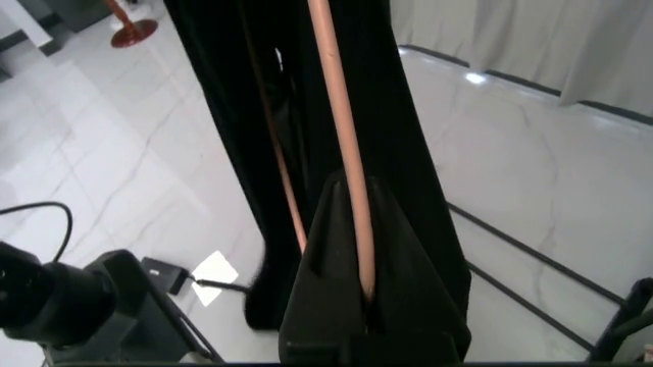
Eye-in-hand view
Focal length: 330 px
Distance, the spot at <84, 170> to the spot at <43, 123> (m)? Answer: Estimated: 0.82 m.
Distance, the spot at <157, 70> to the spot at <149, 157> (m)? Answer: Estimated: 0.84 m.
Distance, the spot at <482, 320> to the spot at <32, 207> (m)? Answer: Estimated: 2.21 m.
